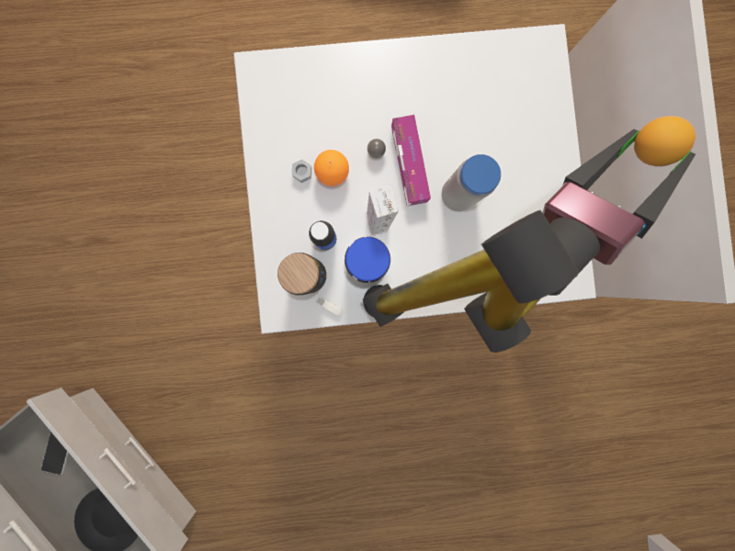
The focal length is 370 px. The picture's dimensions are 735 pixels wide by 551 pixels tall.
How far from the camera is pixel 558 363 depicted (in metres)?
1.611

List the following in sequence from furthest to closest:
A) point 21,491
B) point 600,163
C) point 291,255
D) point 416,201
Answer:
point 21,491, point 416,201, point 291,255, point 600,163

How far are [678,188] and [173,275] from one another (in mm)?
1662

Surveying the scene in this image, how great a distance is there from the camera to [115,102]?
5.209ft

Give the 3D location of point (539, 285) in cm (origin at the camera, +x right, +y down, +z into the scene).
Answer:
(13.1, 0.7, 28.4)

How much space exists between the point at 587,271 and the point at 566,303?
917mm

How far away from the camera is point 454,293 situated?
0.397m

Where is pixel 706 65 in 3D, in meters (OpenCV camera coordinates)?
(0.556, -0.345, 0.612)

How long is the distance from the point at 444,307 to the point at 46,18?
6.827 feet

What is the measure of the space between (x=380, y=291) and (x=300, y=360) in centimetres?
105.9

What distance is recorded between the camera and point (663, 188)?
44.0 cm

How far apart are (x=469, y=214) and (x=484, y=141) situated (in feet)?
0.525

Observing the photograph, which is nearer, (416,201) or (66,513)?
(416,201)

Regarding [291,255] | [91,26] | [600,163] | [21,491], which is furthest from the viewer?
[91,26]

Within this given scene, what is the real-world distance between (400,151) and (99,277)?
4.823 ft

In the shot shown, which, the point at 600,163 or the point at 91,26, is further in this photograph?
the point at 91,26

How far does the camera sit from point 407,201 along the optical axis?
77.1 cm

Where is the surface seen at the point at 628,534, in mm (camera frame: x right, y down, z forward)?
(1125, 1113, 1604)

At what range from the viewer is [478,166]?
2.119 ft

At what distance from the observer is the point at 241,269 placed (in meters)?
1.586

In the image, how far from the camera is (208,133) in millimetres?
1595

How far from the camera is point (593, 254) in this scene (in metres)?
0.431
